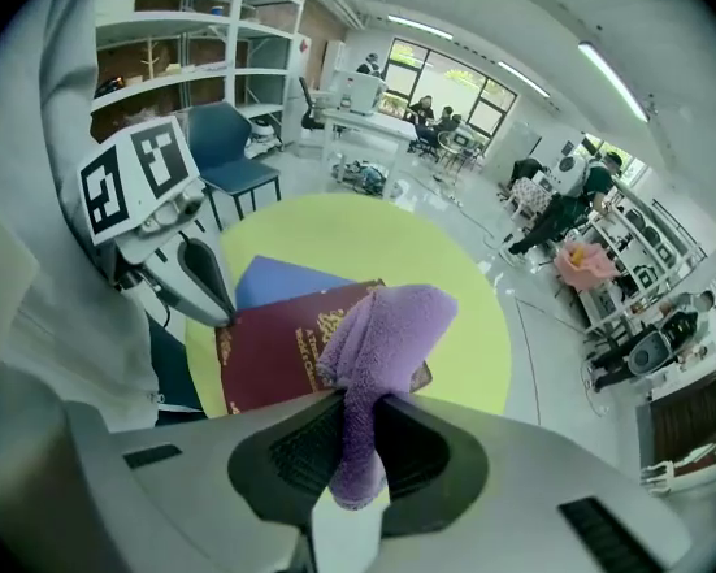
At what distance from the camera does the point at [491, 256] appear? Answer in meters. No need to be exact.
2.1m.

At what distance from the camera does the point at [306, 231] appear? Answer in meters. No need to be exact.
0.4m.

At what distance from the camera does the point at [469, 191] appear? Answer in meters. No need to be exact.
3.3m.

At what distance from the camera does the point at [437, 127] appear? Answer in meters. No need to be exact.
3.2m.

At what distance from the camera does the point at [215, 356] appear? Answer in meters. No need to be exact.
0.2m.

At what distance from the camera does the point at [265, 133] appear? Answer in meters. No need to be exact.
2.0m.

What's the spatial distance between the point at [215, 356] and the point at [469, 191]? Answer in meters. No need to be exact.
4.3m.

